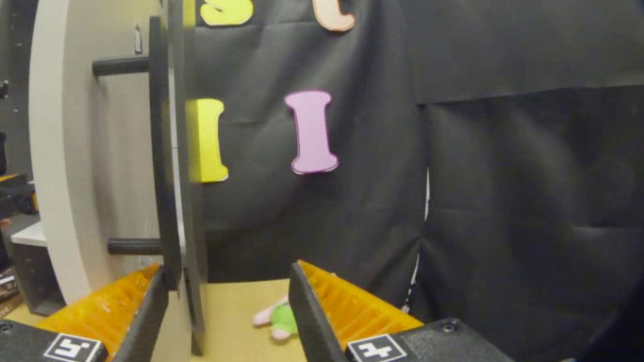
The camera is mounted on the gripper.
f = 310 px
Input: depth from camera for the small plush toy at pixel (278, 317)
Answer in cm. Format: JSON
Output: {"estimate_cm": 70.4}
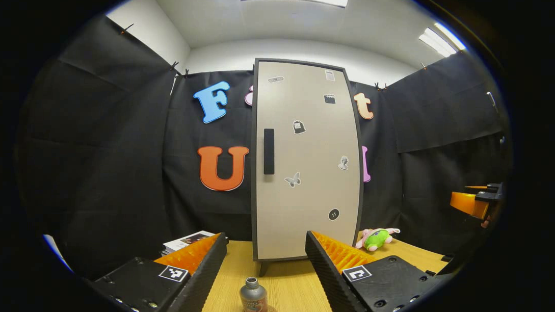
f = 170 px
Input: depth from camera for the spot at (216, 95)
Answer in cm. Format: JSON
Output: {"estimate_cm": 100.5}
